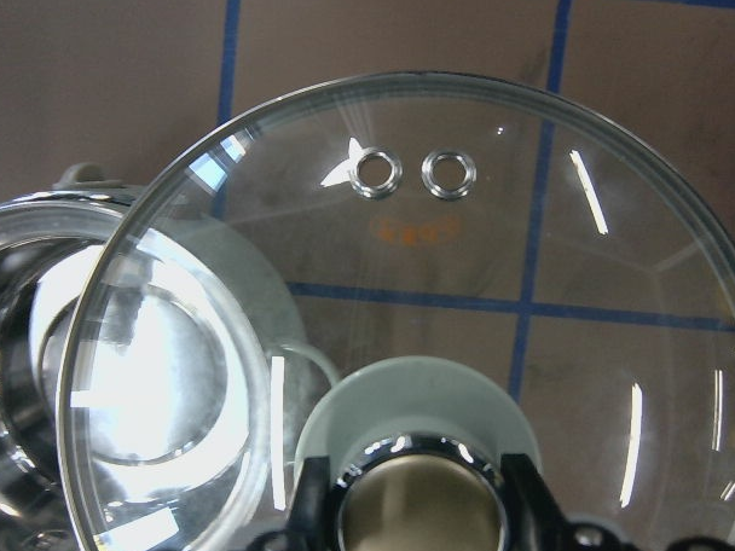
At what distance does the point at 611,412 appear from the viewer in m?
0.397

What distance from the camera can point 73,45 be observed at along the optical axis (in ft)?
1.367

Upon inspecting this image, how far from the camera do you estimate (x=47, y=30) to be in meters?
0.416

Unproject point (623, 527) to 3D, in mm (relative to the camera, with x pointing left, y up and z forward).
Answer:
(-172, -169, 371)

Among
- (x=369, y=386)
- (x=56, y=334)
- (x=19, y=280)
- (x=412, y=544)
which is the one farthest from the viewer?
(x=56, y=334)

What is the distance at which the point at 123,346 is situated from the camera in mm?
207

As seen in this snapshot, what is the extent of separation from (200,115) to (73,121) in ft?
0.316

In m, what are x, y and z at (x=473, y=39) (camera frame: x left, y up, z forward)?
(-0.078, 0.174, 0.409)

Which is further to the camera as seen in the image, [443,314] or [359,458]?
[443,314]

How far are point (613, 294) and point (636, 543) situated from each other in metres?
0.167

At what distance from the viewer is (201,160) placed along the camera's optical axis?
0.608ft

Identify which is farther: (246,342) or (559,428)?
(559,428)

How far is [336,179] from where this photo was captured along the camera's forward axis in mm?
219

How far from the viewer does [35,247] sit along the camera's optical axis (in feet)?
1.096

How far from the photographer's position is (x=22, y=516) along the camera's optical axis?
377 mm

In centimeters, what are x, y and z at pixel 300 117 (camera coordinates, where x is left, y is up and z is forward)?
(2.3, 5.3, 18.8)

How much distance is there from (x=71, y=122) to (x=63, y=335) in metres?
0.161

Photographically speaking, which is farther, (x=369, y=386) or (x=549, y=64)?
(x=549, y=64)

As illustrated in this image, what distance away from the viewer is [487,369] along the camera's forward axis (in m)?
0.440

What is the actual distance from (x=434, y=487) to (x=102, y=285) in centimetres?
13.0

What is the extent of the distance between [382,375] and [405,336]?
0.859 feet

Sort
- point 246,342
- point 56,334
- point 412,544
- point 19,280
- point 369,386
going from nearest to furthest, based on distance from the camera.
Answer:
point 412,544, point 369,386, point 246,342, point 19,280, point 56,334

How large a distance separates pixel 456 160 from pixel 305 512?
0.469 feet
